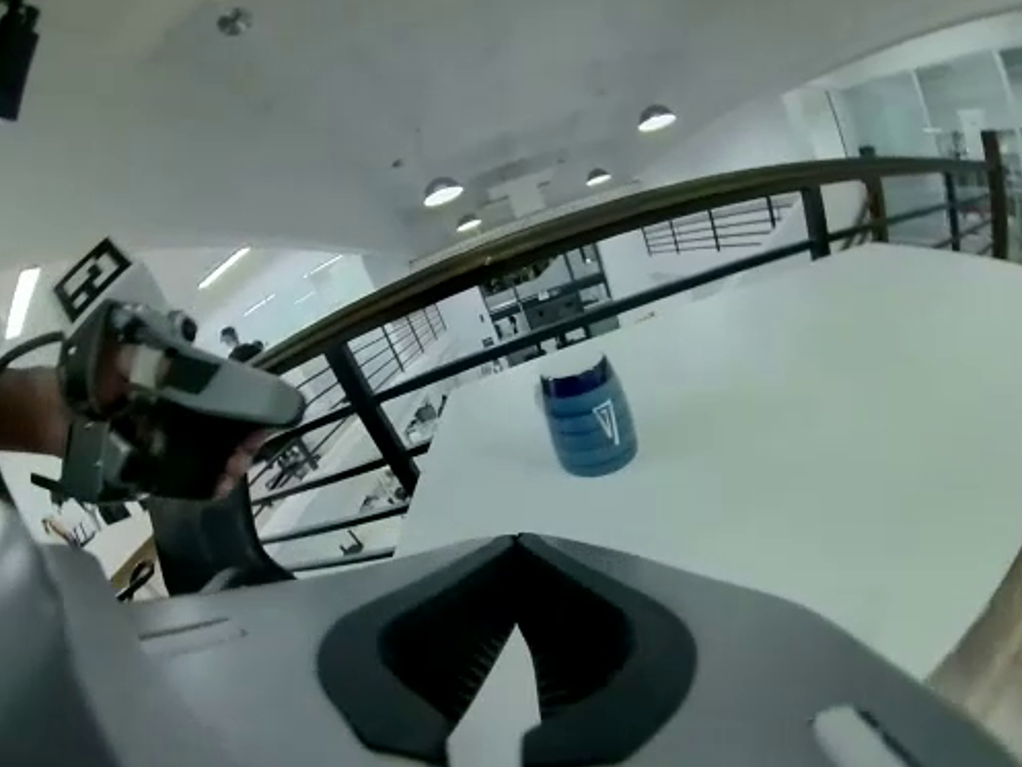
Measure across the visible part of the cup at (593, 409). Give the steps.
Real size ≈ 6.6 cm
Endpoints: (548, 423), (627, 400)
Apparent size = √((627 - 548)² + (423 - 400)²) = 82 px
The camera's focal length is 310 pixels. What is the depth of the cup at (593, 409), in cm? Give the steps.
Distance from the camera = focal length × real size / apparent size = 310 × 6.6 / 82 = 25.0 cm
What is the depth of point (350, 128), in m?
2.531
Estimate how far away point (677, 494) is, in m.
0.210
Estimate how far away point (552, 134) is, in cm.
419.9
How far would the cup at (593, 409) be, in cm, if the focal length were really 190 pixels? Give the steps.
Distance from the camera = focal length × real size / apparent size = 190 × 6.6 / 82 = 15.3 cm
